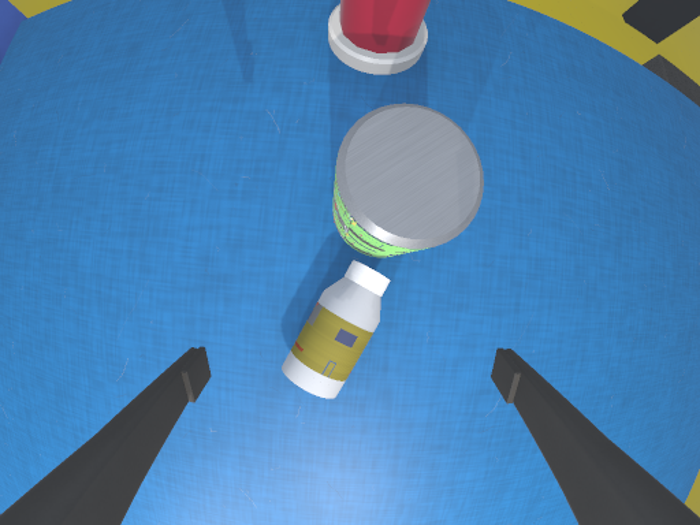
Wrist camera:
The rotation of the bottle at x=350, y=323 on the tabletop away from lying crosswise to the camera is 61 degrees.
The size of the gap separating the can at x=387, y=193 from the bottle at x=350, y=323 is 9mm.
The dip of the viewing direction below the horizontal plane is 86 degrees.
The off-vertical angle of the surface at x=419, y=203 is 90 degrees.
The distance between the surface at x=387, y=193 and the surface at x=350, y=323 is 95mm.
